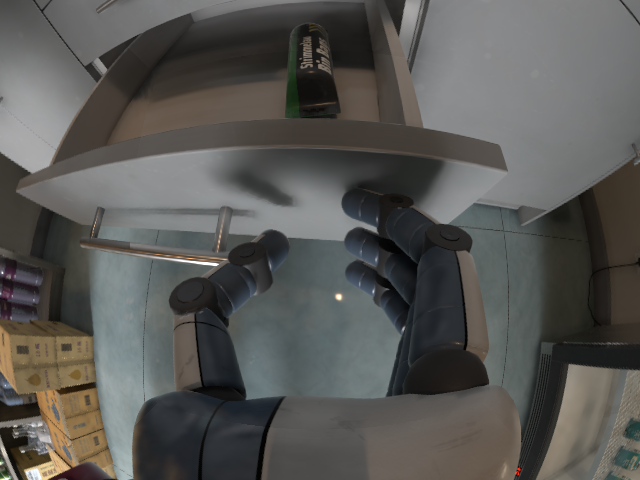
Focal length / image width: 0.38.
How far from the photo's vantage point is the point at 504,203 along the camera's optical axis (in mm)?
662

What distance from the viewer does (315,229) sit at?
19.9 centimetres

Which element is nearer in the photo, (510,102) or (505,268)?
(510,102)

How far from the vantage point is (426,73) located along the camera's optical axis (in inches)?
9.46

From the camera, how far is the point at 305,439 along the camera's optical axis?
0.078 feet

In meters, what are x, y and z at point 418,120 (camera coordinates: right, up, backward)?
(0.063, 0.076, -0.132)

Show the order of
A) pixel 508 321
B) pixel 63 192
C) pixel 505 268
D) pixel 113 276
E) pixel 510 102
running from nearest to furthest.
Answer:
pixel 63 192 < pixel 510 102 < pixel 508 321 < pixel 505 268 < pixel 113 276

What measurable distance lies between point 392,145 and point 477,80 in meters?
0.285

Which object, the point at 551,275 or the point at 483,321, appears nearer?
the point at 483,321

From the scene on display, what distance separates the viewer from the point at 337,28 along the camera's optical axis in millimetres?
290

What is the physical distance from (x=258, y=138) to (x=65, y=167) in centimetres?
17.9

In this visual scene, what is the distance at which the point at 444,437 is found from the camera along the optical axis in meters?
0.022

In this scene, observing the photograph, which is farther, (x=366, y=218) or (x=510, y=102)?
(x=510, y=102)

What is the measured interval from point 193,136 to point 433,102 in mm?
331

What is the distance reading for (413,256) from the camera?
0.278 feet

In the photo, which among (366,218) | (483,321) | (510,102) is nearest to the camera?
(483,321)

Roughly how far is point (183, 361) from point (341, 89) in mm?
286

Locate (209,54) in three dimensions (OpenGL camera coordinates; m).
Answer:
(-0.184, 0.310, -0.289)

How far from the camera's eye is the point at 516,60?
0.170 m

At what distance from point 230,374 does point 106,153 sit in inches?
6.03

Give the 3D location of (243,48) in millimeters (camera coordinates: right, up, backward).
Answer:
(-121, 303, -284)

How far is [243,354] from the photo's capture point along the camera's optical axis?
0.605m

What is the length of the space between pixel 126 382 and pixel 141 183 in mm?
930
